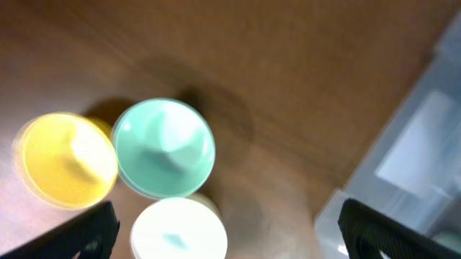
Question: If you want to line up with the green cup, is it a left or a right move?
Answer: left

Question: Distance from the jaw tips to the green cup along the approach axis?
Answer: approx. 20.7 cm

